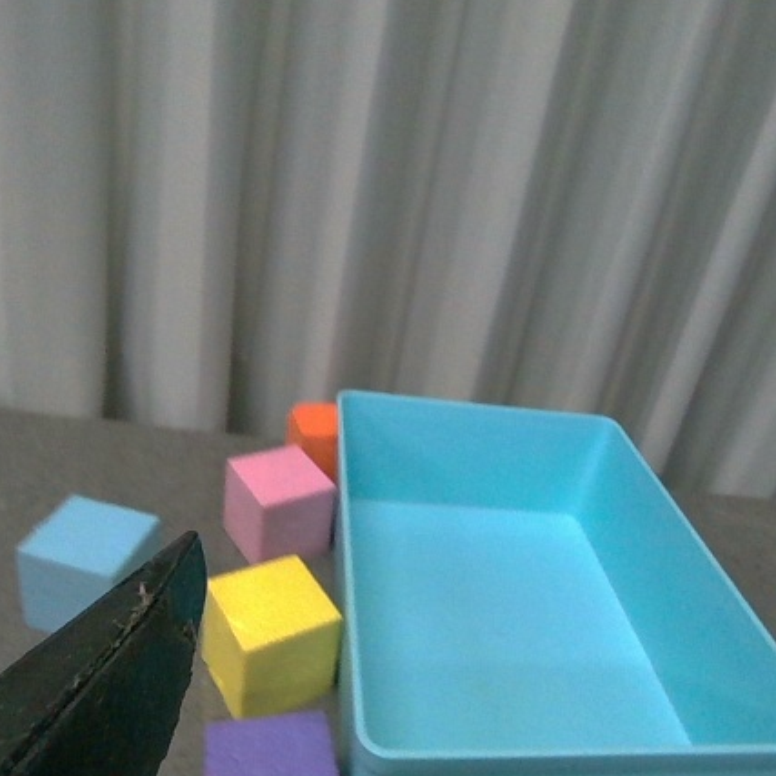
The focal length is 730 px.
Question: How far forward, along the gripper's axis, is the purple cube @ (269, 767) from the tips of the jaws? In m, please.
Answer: 0.115 m

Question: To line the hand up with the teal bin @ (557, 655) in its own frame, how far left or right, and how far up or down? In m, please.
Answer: right by 0.079 m, down by 0.338 m

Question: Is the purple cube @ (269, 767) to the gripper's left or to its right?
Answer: left

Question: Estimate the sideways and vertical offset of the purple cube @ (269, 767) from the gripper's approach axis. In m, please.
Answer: left by 0.079 m, down by 0.233 m

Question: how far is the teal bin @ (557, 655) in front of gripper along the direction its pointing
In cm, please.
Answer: 26.4 cm

